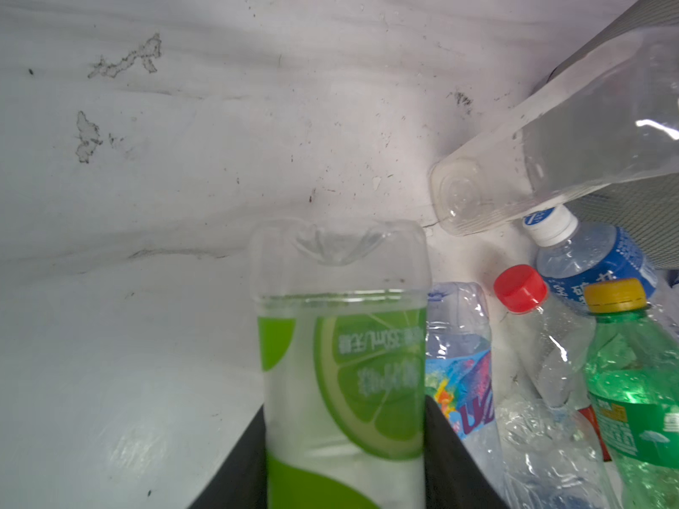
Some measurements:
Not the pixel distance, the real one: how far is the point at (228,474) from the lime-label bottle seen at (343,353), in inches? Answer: ~1.4 in
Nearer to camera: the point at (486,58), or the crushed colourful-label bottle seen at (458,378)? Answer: The crushed colourful-label bottle seen at (458,378) is closest.
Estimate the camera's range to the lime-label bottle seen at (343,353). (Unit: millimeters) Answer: About 68 mm from the camera.
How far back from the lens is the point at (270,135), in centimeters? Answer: The point at (270,135) sits about 19.6 cm away.
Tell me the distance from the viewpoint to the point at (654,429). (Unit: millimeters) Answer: Somewhere near 152 mm.
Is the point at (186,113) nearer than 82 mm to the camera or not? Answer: no
